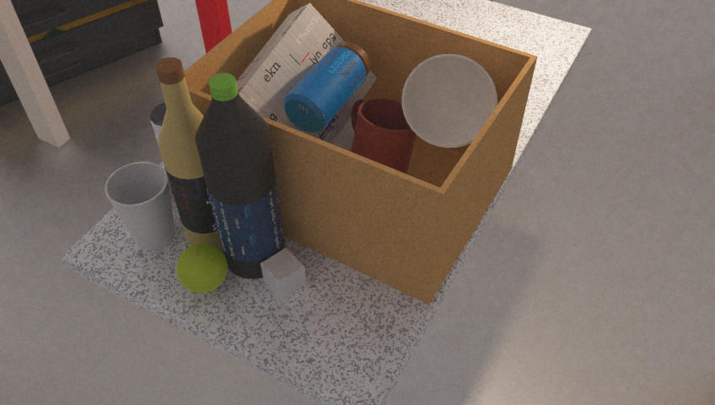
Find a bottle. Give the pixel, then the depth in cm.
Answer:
(239, 179), 79.5 cm

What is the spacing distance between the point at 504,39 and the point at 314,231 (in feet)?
2.098

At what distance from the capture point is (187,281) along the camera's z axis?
0.890 meters

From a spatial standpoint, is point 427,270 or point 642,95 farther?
point 642,95

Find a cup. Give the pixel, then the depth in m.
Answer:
(147, 215), 0.911 m

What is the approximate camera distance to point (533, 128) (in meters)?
1.152

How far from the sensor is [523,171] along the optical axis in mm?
2331

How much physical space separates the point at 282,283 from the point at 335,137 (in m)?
0.241

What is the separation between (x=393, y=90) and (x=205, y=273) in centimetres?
43.4

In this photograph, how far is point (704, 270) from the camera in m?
2.042

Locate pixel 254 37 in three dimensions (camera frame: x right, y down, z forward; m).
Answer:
(-0.155, -0.247, 1.005)

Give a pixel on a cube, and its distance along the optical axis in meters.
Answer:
(283,273), 0.896 meters

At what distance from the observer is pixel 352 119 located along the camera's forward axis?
101.5 centimetres

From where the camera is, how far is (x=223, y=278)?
35.96 inches

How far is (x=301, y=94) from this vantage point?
89.0 cm

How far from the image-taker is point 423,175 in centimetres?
107.3

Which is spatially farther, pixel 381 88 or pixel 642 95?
pixel 642 95

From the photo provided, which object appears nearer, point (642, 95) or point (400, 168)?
point (400, 168)

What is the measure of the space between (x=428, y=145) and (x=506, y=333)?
0.955 metres

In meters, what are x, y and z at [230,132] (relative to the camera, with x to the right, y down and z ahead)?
(-0.144, -0.079, 0.760)
